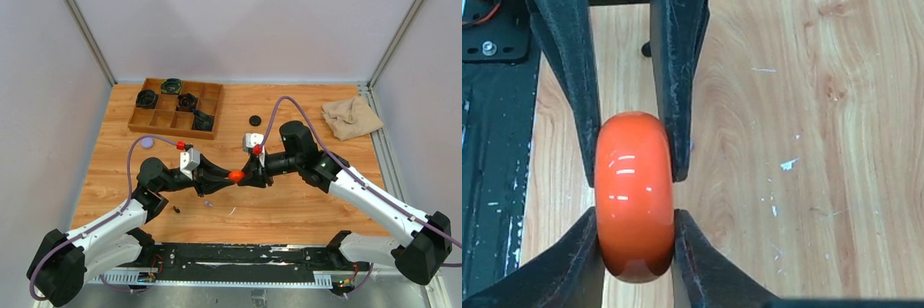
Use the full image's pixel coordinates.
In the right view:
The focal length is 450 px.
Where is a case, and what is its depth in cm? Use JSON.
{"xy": [634, 186], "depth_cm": 11.4}
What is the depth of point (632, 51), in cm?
42.9
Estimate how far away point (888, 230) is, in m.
0.360
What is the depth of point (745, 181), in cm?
38.0
